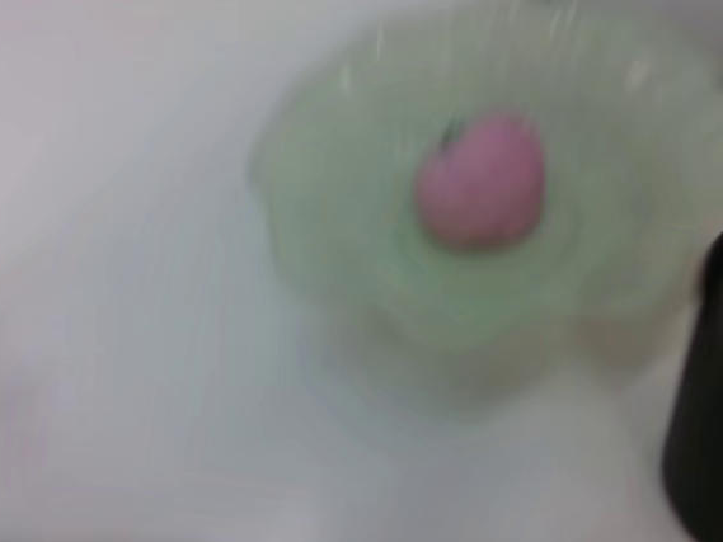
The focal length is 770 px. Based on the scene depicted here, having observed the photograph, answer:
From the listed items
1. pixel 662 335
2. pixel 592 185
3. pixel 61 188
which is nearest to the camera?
pixel 662 335

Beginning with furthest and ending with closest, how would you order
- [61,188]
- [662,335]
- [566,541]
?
[61,188], [662,335], [566,541]

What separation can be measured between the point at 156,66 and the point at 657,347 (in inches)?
16.45

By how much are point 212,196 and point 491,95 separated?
0.578ft

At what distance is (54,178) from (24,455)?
0.211 m

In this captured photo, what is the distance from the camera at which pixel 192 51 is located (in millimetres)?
589

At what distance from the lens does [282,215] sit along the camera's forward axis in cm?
44.7

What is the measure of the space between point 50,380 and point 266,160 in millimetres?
180

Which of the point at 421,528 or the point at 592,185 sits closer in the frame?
the point at 421,528

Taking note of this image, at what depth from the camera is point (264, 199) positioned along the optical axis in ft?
1.510

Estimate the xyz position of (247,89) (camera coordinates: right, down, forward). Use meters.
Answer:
(-0.079, -0.126, 0.541)

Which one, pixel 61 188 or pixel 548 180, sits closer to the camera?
pixel 548 180

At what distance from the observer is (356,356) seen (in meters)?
0.371

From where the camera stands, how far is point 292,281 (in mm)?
412

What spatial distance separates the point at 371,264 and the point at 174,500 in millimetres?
148

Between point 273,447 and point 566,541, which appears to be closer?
point 566,541

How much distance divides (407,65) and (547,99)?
8.4 cm

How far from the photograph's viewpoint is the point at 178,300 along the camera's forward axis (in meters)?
0.421

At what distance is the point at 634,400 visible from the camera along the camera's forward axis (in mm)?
325

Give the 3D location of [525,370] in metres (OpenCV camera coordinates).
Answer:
(0.074, 0.045, 0.346)

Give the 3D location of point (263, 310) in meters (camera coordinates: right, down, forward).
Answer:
(-0.051, 0.021, 0.402)

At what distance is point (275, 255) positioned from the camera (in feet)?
1.401

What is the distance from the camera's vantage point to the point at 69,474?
36.1 cm
